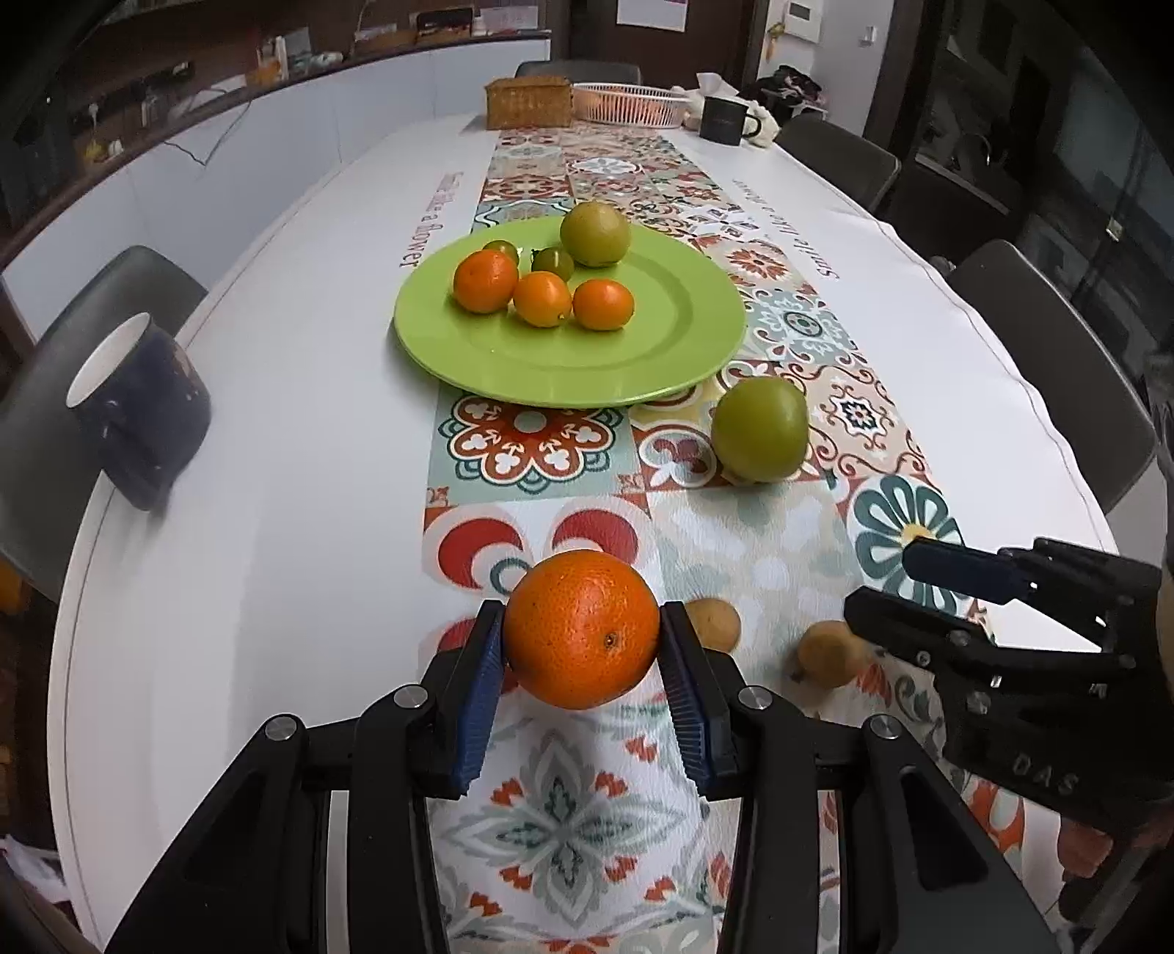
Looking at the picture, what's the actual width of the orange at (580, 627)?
0.039 m.
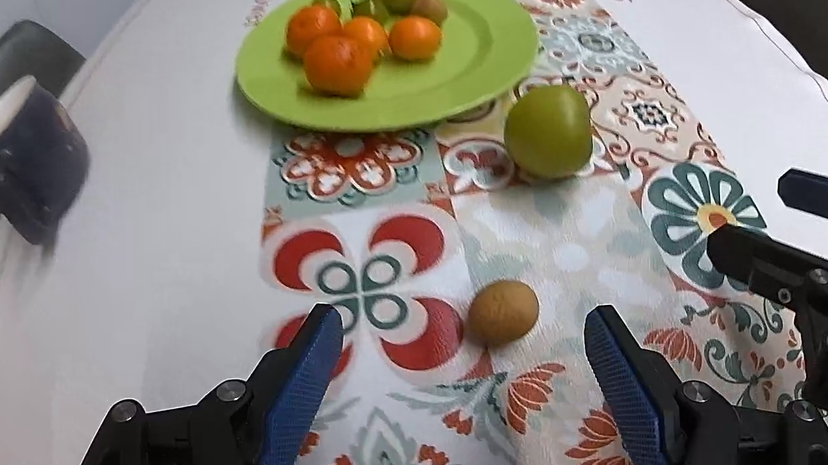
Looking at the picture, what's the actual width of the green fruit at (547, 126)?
0.042 m.
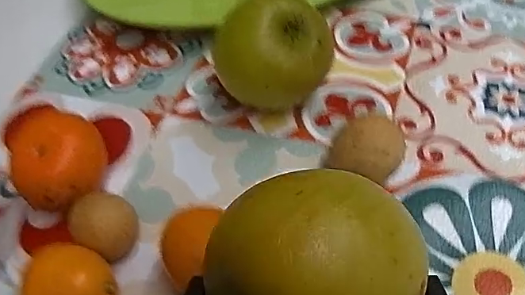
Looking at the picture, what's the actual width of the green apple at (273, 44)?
0.045 m.
